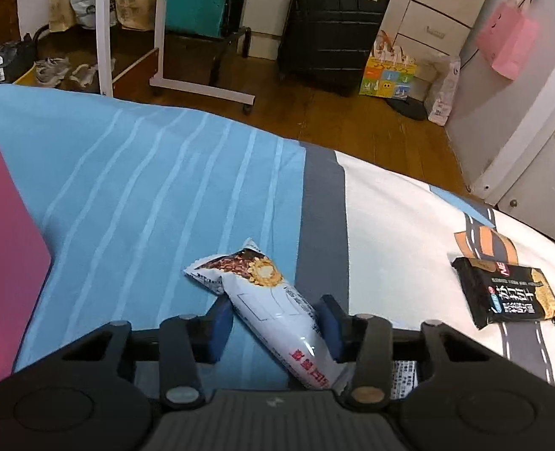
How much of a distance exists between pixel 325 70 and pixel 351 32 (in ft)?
0.666

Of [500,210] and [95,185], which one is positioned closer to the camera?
[95,185]

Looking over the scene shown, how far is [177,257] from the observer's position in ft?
0.572

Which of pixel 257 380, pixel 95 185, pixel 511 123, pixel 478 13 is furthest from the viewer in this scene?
pixel 478 13

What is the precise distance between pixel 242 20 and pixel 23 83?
3.182 ft

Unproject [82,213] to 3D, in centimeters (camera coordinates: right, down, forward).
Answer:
(-12.5, -0.8, 17.6)

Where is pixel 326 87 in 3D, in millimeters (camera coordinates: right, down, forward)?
(216, -598, 1276)

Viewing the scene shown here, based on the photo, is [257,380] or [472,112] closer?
[257,380]

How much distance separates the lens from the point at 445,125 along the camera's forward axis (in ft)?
4.416

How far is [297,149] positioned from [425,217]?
4.82 inches

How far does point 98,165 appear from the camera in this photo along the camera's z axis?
0.202 m

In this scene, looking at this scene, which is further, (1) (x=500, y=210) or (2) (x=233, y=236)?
(1) (x=500, y=210)

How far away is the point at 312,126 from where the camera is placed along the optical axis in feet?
3.537

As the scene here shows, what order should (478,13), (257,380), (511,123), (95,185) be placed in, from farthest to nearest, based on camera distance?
(478,13)
(511,123)
(95,185)
(257,380)

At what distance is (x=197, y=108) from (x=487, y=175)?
3.542ft

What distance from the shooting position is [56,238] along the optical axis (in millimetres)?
161

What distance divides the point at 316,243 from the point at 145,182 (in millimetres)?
122

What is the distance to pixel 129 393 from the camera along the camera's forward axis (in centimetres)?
5.4

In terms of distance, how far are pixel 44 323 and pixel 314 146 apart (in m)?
0.246

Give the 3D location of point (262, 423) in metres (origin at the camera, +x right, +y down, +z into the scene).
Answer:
(-0.003, 0.037, 0.051)

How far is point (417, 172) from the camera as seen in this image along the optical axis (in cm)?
105.5

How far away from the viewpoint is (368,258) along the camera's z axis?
20.2 cm

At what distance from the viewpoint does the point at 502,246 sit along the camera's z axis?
24.5 centimetres
